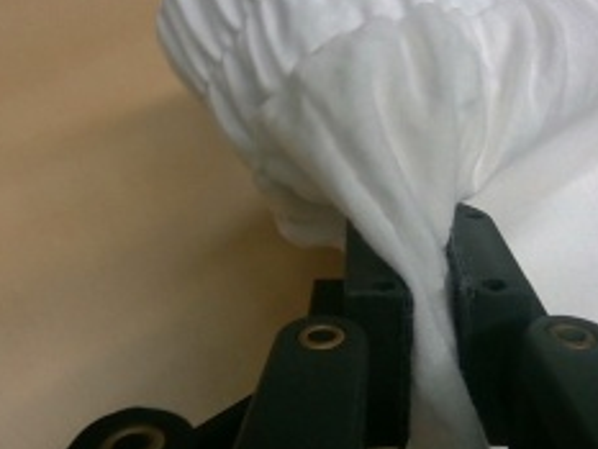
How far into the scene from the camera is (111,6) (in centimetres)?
23.3

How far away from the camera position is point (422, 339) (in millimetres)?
81

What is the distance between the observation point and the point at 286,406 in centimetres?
6.1

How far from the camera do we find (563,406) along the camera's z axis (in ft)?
0.187

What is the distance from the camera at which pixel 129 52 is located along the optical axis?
8.77 inches

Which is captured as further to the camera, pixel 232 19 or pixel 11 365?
pixel 11 365

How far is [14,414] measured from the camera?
0.524 feet

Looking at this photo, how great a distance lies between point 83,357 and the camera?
0.168 m

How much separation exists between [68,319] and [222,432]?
4.77 inches

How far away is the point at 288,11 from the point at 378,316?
65 mm

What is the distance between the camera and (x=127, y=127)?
206 mm

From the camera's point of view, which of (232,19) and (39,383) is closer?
(232,19)

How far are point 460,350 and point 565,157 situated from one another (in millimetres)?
86

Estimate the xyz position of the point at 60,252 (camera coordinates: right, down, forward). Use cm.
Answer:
(-7.4, 0.9, 18.3)

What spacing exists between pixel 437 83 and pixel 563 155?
0.061 metres

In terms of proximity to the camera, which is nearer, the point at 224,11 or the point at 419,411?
the point at 419,411

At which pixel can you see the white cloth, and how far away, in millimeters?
(435, 155), 97 millimeters

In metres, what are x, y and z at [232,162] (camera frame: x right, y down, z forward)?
(-0.023, -0.022, 0.203)
